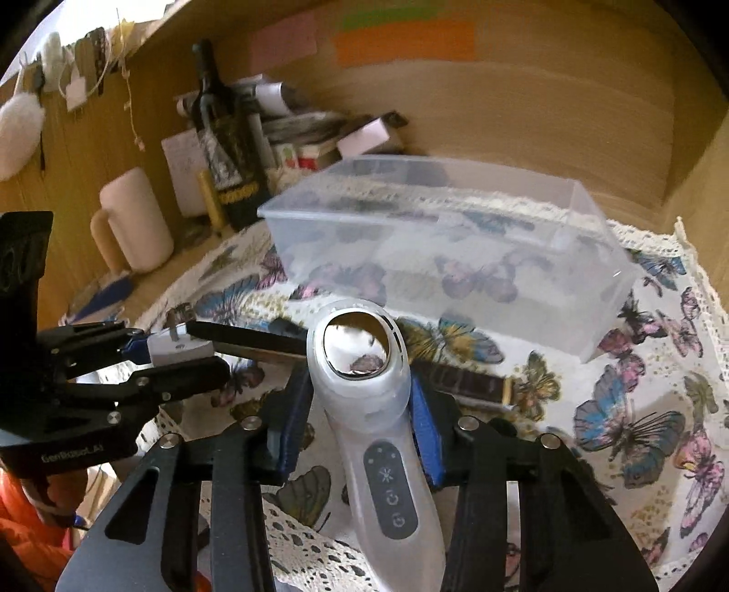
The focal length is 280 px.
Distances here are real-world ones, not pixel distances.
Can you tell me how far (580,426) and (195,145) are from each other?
1.819ft

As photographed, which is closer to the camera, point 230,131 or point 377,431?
point 377,431

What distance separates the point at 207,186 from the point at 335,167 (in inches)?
9.05

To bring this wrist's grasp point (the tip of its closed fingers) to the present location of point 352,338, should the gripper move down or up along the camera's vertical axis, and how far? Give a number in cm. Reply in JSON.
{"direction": "up", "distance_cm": 2.2}

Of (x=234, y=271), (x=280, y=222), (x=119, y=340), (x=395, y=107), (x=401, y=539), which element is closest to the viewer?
(x=401, y=539)

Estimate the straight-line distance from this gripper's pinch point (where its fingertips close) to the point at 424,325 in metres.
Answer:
0.079

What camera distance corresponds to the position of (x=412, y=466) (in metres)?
0.085

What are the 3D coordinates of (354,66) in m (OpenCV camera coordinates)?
(-0.004, -0.354, 0.312)

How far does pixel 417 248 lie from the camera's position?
0.160m

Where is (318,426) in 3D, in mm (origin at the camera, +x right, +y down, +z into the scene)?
(-22, 69, 145)

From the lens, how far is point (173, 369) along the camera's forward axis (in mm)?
112

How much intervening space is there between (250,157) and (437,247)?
29.2 cm

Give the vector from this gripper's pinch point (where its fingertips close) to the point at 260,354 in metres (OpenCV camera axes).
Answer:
(-0.053, -0.009, 0.014)

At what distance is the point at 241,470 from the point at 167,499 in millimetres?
22

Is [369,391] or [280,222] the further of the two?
[280,222]

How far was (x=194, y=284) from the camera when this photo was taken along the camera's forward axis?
10.41 inches

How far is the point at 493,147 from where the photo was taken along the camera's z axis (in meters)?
0.318

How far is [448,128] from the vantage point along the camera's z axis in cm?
32.9

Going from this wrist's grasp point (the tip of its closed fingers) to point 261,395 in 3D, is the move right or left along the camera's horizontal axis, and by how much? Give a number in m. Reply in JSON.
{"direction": "left", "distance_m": 0.061}

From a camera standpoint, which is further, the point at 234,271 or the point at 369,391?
the point at 234,271

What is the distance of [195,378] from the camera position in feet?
0.389

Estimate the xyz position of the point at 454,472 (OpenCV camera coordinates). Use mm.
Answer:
(26, 46, 62)

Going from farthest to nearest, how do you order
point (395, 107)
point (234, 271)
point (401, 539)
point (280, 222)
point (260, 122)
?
point (395, 107)
point (260, 122)
point (234, 271)
point (280, 222)
point (401, 539)

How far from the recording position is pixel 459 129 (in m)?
0.324

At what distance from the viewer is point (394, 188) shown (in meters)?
0.327

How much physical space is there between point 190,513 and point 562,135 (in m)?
0.473

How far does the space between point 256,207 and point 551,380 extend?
1.245 feet
